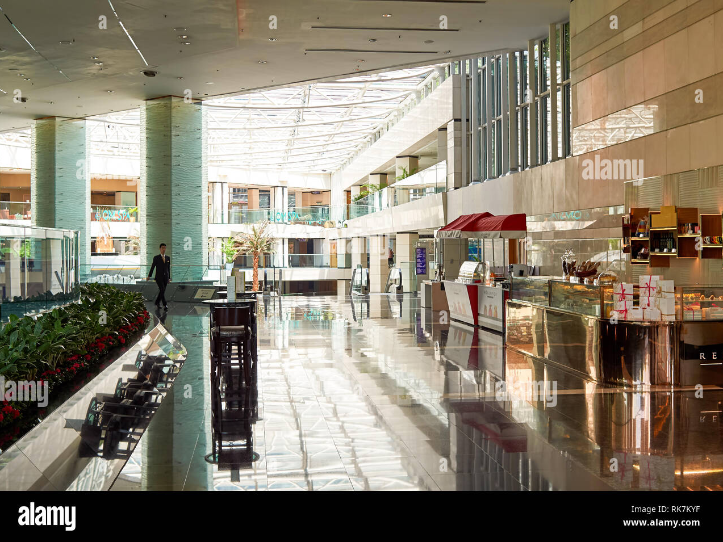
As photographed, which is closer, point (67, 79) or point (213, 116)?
point (67, 79)

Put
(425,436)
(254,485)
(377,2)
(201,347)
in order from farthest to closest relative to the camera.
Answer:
1. (377,2)
2. (201,347)
3. (425,436)
4. (254,485)

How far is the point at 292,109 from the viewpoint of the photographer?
32.3 m

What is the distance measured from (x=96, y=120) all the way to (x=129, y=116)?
1.81 meters

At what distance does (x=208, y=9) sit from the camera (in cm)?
1240

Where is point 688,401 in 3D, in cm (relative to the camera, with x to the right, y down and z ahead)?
(346, 138, 697)

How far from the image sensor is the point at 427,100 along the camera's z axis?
24.2 m

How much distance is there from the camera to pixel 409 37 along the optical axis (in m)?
15.7

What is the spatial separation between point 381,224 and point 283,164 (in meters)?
22.0

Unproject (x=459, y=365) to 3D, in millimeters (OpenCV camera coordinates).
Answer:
(1394, 1345, 9326)

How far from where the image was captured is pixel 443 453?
16.8ft

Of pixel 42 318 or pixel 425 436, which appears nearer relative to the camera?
pixel 425 436

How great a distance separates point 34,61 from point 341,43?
739 centimetres

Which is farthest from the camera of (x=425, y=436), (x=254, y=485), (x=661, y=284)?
(x=661, y=284)

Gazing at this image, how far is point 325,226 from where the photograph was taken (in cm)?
4455

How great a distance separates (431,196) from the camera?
23.3 meters

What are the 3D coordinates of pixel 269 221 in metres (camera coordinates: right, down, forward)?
(-5.98, -3.25, 42.70)

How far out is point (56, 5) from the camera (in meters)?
11.8

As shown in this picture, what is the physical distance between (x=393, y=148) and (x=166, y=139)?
509 inches

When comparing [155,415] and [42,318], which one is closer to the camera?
[155,415]

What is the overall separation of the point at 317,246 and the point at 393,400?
44.1 metres

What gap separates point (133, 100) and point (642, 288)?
57.8ft

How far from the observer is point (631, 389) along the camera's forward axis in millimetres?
7637
